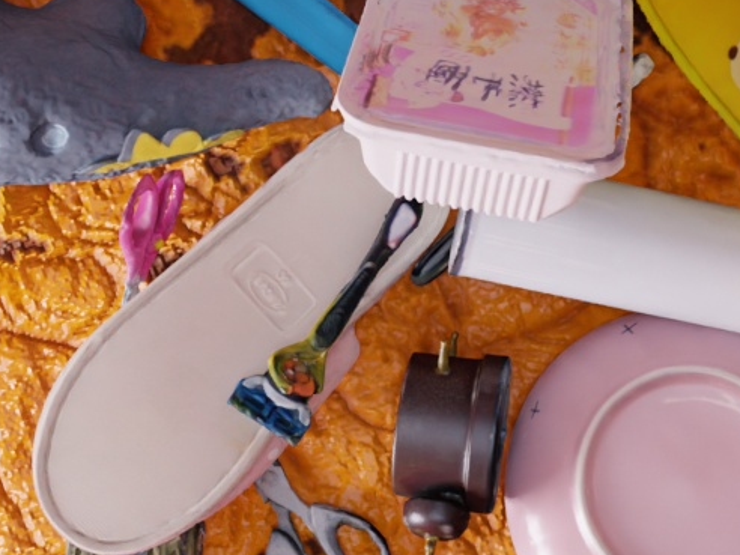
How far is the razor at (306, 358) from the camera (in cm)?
70.3
